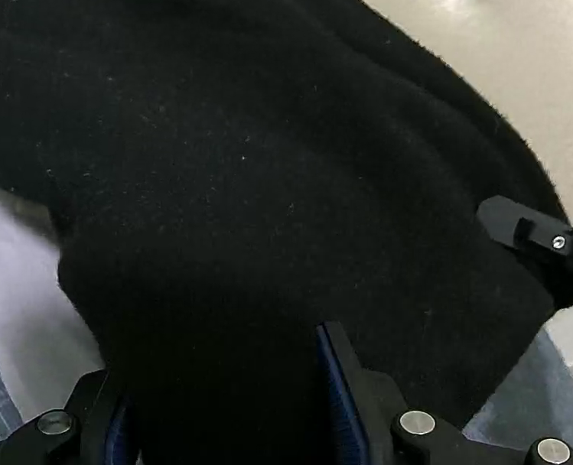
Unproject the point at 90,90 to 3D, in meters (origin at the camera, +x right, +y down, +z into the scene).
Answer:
(-0.069, -0.050, 0.152)

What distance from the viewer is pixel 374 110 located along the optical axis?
7.05 inches

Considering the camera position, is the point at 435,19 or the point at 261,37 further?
the point at 435,19

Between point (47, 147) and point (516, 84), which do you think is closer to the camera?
point (47, 147)

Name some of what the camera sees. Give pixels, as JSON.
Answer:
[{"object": "folded black knit garment", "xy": [217, 160]}]

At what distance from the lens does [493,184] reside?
0.20 meters

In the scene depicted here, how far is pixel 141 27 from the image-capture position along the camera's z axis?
183 mm

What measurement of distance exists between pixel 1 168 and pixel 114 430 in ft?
0.34

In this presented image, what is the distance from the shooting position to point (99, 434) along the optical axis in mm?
71

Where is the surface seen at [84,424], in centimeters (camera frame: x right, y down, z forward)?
(-3.4, 3.4, 7.2)

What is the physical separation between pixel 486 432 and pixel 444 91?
0.22 meters

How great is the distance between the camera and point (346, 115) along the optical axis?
6.89 inches

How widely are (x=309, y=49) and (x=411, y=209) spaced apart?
8.1cm

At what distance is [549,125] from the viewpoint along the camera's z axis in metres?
0.36

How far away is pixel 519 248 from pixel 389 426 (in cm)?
13.8

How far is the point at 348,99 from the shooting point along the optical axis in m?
0.18

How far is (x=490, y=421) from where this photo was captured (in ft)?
0.94

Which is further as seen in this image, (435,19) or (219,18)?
(435,19)
